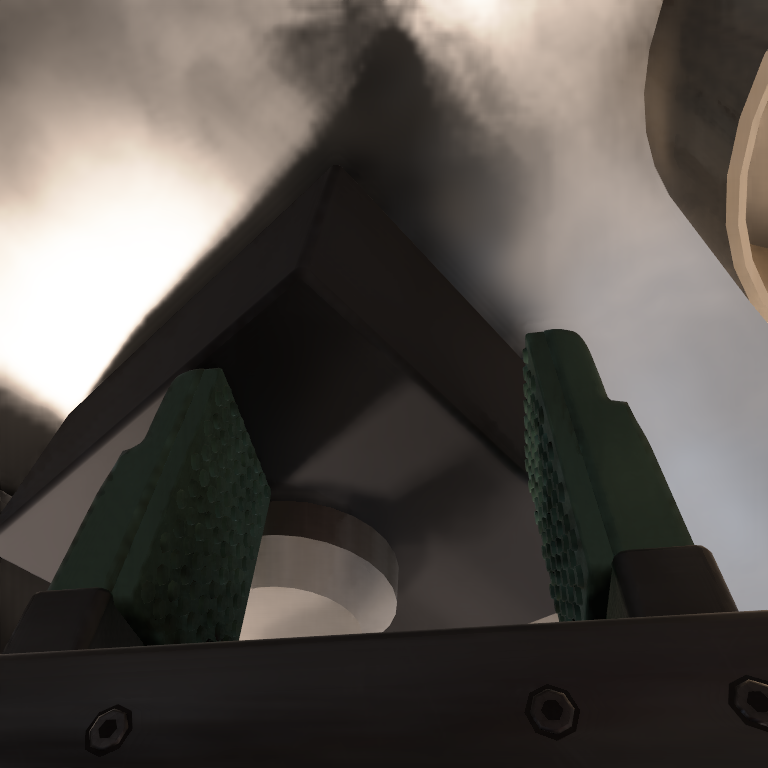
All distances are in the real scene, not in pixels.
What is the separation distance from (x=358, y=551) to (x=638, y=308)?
10.1cm

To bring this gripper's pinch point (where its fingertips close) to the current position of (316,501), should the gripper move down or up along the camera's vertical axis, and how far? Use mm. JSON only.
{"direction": "down", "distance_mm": 20}

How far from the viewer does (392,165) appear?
0.15 meters

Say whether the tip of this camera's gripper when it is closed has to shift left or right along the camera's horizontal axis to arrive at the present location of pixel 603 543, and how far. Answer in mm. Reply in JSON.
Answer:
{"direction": "right", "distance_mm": 28}

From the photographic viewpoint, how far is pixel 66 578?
0.282 feet

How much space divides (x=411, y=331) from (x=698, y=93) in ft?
0.22

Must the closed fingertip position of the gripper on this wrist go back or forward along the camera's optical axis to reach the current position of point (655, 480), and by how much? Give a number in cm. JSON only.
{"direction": "back", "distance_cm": 4.8}

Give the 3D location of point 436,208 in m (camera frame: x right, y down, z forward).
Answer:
(0.013, -0.044, 0.157)

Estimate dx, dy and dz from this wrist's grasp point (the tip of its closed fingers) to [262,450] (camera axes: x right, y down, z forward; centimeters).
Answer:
(-2.7, 0.7, 0.6)

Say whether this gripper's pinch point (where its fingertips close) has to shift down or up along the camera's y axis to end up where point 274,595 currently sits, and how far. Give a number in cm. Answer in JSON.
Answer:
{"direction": "down", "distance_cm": 4.0}

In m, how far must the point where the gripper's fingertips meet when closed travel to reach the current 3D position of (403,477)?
0.02

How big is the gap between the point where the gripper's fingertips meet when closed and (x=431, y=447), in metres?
0.01

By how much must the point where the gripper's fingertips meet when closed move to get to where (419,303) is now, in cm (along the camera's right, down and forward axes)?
(0.8, -2.6, 1.2)

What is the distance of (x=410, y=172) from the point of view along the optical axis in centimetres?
15.2

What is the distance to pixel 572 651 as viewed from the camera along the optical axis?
6.1 cm

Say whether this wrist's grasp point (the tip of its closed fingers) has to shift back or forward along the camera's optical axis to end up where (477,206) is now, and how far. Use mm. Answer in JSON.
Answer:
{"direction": "forward", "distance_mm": 25}

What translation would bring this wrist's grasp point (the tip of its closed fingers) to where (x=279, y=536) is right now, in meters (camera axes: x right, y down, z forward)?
(-0.024, 0.026, 0.009)

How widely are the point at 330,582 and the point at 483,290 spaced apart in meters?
0.09

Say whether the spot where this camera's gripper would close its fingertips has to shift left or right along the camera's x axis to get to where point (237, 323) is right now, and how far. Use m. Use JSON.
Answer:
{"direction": "left", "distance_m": 0.028}

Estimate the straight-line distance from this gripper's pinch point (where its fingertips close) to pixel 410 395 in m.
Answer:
0.01
